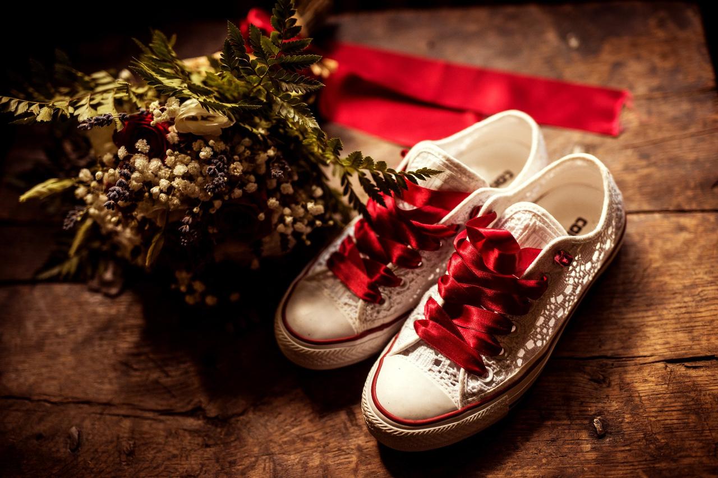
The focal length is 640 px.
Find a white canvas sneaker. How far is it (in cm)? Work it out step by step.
Pixel: (495, 307)
Edge pixels: (387, 445), (605, 167)
Apparent size = √((605 − 387)² + (445 − 167)²) = 353 px
Physical size ≈ 25.3 cm
Depth = focal length × physical size / apparent size = 640 × 25.3 / 353 = 45.9 cm
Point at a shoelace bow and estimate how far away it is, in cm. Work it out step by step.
Pixel: (479, 294)
Edge pixels: (452, 360), (507, 231)
Apparent size = √((507 − 452)² + (360 − 231)²) = 140 px
Physical size ≈ 10.0 cm
Depth = focal length × physical size / apparent size = 640 × 10.0 / 140 = 45.7 cm
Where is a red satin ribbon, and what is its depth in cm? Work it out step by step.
Pixel: (445, 94)
Edge pixels: (241, 28), (617, 115)
Apparent size = √((617 − 241)² + (115 − 28)²) = 386 px
Physical size ≈ 39.2 cm
Depth = focal length × physical size / apparent size = 640 × 39.2 / 386 = 65.0 cm
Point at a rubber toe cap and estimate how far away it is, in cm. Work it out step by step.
Pixel: (409, 391)
Edge pixels: (377, 372), (446, 413)
Apparent size = √((446 − 377)² + (413 − 372)²) = 80 px
Physical size ≈ 5.6 cm
Depth = focal length × physical size / apparent size = 640 × 5.6 / 80 = 44.8 cm
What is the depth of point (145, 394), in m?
0.521
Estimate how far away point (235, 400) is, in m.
0.510
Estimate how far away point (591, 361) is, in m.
0.493
